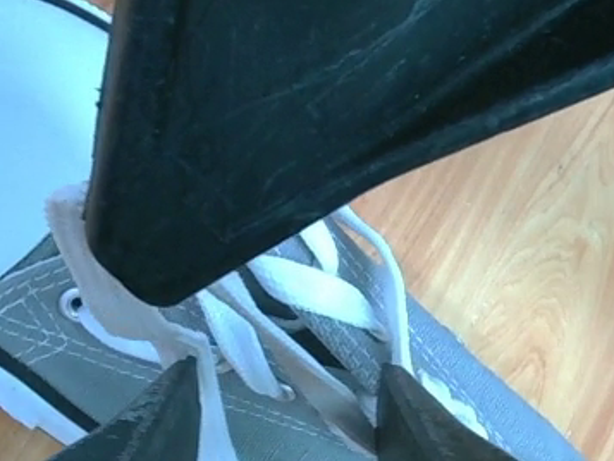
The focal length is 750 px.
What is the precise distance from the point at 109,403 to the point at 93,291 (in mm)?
90

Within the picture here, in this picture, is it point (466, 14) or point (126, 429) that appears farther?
point (126, 429)

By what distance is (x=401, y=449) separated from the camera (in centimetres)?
11.5

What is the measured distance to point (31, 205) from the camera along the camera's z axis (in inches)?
6.19

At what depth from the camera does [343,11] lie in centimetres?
6.6

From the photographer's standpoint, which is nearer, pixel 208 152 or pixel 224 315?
pixel 208 152

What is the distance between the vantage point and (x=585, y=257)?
0.29 m

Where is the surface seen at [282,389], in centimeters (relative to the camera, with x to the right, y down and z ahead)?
(-0.6, 3.8, 17.4)

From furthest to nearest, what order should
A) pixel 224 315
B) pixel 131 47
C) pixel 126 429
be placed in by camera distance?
pixel 224 315, pixel 126 429, pixel 131 47

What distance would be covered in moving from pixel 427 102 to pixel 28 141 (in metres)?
0.11

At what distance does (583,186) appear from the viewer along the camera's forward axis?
297mm

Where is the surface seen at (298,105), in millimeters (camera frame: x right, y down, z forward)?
(-1, -11, 70)

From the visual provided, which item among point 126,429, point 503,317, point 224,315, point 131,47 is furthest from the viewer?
point 503,317

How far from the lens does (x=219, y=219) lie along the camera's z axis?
0.07 metres

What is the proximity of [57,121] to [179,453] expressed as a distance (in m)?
0.08

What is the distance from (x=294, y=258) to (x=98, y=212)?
0.307 feet

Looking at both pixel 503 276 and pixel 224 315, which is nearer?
pixel 224 315

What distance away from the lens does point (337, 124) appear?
0.07 m

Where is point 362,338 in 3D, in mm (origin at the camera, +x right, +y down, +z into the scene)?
(12, 24, 163)

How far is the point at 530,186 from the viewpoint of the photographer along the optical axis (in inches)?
11.14

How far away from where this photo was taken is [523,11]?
7.1cm

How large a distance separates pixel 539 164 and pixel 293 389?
0.523 feet
